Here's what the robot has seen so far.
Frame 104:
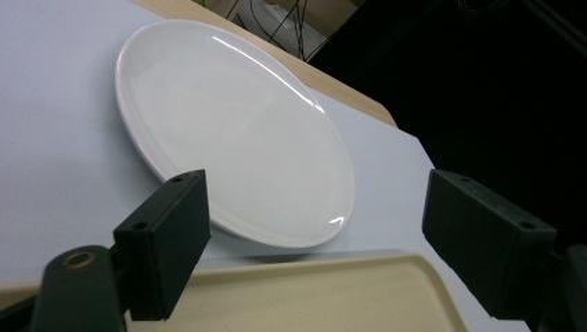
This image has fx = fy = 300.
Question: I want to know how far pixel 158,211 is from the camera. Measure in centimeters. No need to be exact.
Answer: ~7 cm

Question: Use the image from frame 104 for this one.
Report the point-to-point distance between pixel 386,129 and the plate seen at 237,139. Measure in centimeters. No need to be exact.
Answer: ~30 cm

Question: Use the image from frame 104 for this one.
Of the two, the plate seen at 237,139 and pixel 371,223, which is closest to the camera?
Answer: the plate seen at 237,139

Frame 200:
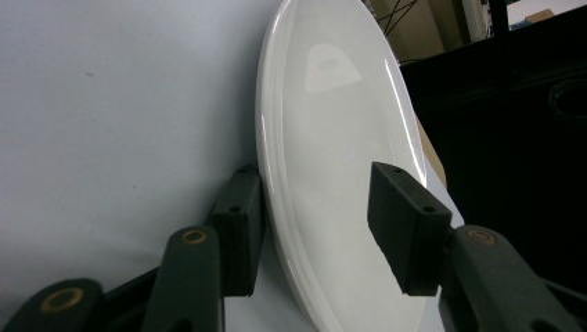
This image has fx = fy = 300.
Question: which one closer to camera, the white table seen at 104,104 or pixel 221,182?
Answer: the white table seen at 104,104

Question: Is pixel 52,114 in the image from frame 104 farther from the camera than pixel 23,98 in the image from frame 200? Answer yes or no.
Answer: yes

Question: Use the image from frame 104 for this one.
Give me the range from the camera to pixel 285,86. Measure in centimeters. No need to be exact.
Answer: ~30 cm

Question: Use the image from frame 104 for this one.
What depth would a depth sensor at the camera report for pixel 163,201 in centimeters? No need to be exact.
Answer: ~8 cm

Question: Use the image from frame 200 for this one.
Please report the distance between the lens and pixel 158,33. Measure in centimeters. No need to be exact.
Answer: ~9 cm

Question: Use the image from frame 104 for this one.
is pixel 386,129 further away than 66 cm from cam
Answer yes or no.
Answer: no

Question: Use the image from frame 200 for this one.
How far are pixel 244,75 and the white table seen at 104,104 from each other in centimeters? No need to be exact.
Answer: ~5 cm

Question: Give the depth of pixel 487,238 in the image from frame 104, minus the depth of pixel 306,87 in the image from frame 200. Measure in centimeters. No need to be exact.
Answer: -8 cm

